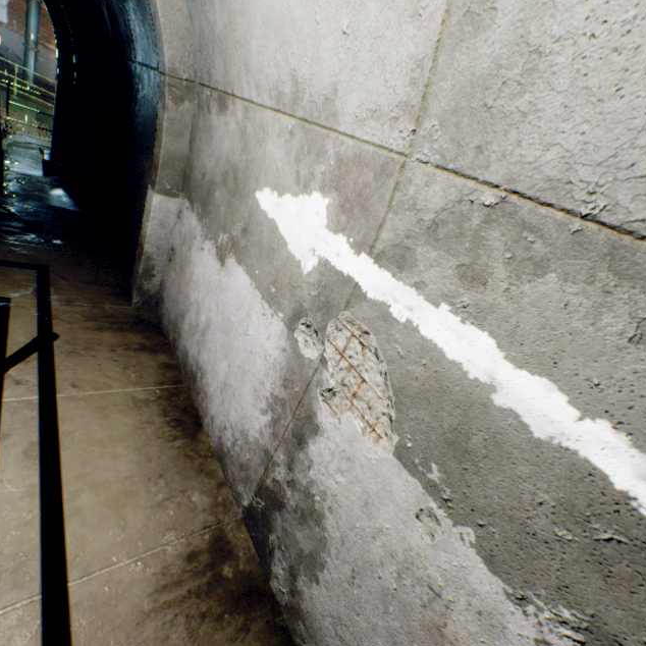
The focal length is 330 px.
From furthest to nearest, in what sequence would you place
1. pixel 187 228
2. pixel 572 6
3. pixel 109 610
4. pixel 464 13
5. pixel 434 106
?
pixel 187 228 → pixel 109 610 → pixel 434 106 → pixel 464 13 → pixel 572 6

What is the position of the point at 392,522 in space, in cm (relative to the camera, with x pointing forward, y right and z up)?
(128, 27, -78)

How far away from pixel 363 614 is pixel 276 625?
649 mm

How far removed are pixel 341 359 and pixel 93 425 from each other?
188 cm

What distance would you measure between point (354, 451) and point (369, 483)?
0.14 meters

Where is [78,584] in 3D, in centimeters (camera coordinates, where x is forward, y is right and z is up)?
(153, -115, -123)

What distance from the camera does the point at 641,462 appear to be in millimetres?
751

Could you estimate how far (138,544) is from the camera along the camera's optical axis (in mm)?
1759

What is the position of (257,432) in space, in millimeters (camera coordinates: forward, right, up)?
(2022, -407, -679)

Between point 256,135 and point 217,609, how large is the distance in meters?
2.65

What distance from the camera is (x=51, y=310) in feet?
9.78

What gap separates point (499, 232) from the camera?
3.12 feet

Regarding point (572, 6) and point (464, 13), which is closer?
point (572, 6)

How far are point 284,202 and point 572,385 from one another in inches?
60.8

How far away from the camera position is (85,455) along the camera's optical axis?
6.66ft

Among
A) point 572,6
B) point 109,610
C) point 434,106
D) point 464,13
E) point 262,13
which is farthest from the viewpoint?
point 262,13

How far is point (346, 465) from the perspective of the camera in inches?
57.6

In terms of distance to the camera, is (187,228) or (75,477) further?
(187,228)

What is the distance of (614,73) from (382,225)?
727 millimetres

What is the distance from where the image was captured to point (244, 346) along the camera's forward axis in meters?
2.17

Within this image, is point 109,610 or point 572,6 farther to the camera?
point 109,610

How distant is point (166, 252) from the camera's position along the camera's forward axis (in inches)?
133

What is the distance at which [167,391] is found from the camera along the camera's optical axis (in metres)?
2.75
